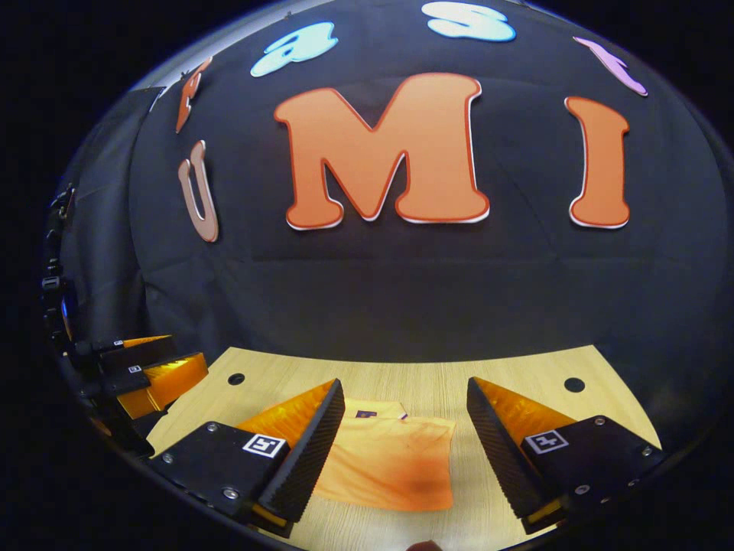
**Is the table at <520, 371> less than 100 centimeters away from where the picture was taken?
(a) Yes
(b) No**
(a) Yes

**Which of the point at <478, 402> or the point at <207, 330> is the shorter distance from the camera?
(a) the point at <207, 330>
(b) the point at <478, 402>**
(b) the point at <478, 402>

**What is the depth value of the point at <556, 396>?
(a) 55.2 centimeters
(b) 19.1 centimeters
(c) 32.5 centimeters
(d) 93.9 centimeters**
(c) 32.5 centimeters

